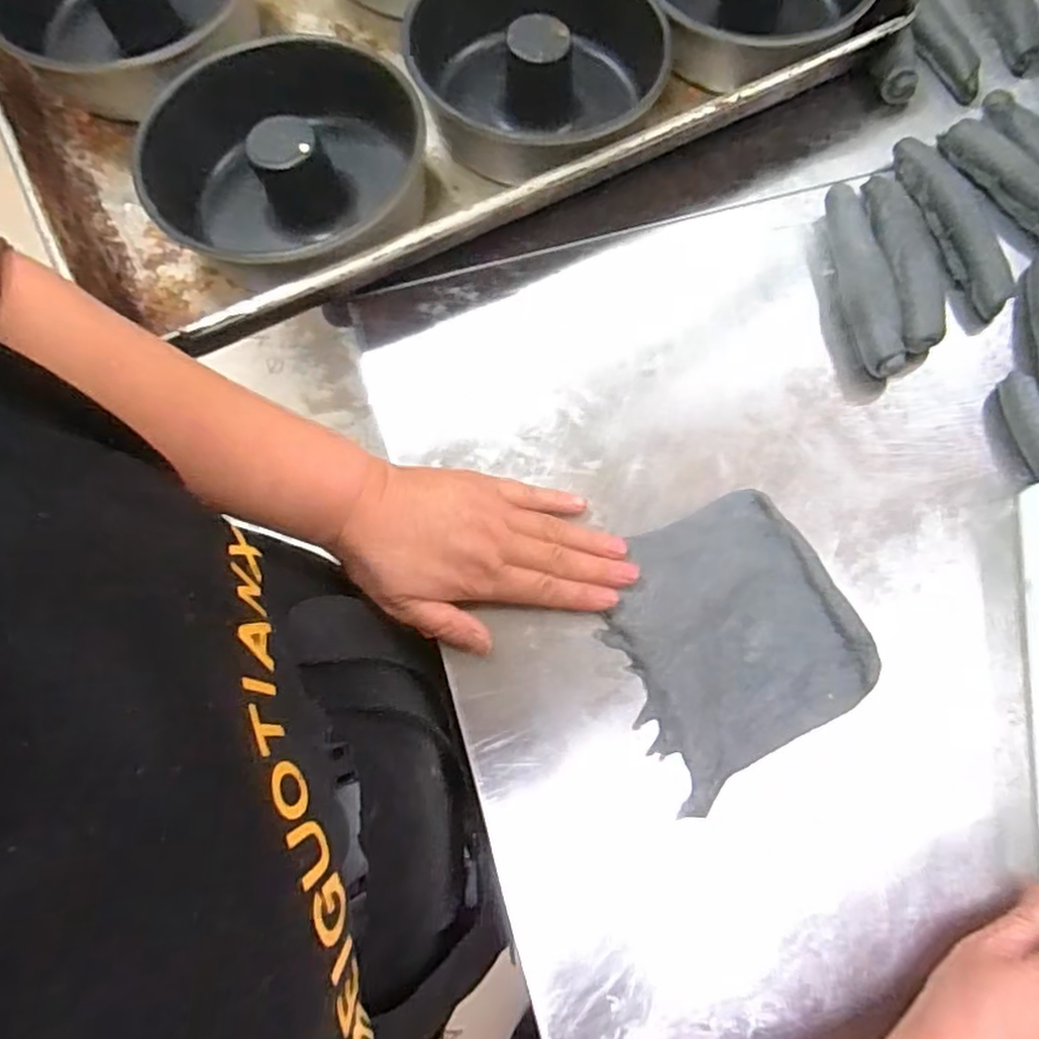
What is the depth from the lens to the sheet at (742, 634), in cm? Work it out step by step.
Opposite edges: (642, 533), (788, 744)
Real size parallel to the image plane ≈ 14.9 cm
Apparent size = √((788 − 642)² + (744 − 533)²) = 257 px
Focal length ≈ 690 px
Depth = focal length × real size ÷ apparent size = 690 × 14.9 ÷ 257 = 40.0 cm
